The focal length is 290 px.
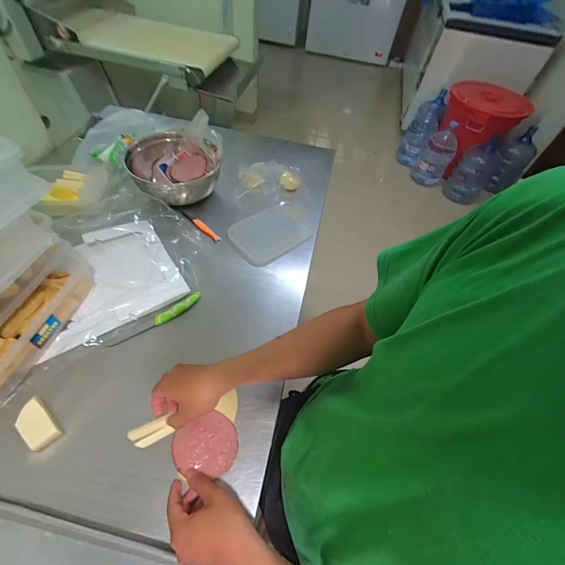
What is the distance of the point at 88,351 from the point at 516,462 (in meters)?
0.601

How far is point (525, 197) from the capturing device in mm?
244

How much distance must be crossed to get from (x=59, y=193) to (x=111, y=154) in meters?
0.184

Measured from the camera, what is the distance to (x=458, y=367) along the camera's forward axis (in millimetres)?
202

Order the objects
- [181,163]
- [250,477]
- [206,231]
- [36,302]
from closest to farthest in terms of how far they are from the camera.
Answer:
1. [250,477]
2. [36,302]
3. [206,231]
4. [181,163]

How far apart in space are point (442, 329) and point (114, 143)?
3.218 ft

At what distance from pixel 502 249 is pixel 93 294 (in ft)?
2.194

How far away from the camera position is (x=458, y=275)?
255 millimetres

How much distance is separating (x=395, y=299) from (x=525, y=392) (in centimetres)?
20.7

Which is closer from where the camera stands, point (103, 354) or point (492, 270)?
point (492, 270)

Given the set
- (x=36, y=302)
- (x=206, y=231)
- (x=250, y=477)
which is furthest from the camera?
(x=206, y=231)

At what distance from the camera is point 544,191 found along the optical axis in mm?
236

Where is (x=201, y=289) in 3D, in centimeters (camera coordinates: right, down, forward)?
(-17.1, 1.6, 60.7)

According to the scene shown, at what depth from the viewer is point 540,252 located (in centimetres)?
21.2

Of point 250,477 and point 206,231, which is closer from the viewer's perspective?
point 250,477

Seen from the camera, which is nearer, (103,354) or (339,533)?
(339,533)

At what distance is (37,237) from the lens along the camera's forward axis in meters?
0.478

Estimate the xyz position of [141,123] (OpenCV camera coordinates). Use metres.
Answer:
(-0.484, -0.541, 1.026)

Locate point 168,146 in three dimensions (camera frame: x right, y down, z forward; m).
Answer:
(-0.312, -0.369, 0.815)

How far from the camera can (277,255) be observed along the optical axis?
0.711 meters

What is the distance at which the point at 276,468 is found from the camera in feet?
1.511

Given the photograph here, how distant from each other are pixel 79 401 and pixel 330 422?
41.2 centimetres

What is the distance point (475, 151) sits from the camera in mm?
2276
